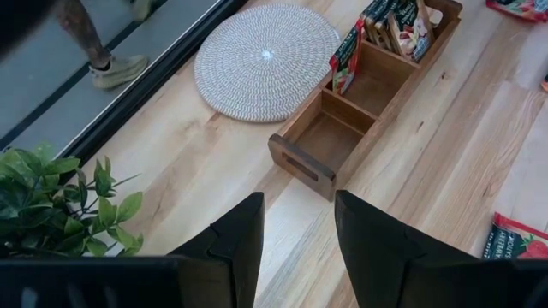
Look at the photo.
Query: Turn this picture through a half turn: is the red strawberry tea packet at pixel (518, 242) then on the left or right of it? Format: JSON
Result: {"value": "left"}
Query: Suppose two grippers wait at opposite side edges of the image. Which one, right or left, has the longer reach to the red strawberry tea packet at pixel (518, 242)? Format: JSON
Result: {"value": "left"}
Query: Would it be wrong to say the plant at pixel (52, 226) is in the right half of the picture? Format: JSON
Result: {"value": "yes"}
